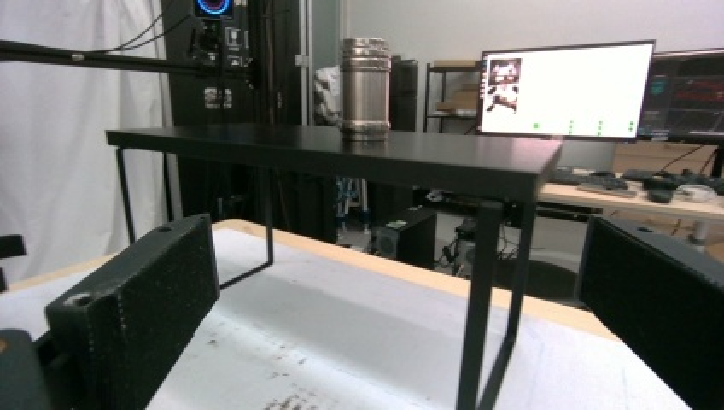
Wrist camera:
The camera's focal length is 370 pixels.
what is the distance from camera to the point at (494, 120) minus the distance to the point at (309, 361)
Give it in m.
1.28 m
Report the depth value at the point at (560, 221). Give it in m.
1.63 m
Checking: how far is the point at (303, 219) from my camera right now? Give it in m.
2.22 m
